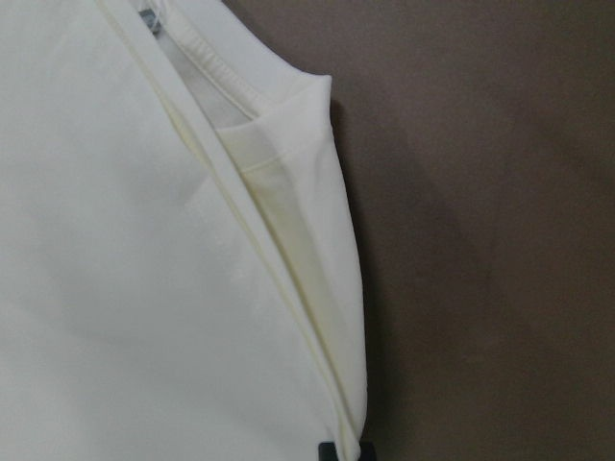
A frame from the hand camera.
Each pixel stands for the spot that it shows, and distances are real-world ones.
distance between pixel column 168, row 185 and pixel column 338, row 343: 10.5 cm
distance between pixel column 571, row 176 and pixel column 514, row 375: 7.7 cm
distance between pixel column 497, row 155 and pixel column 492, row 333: 6.8 cm
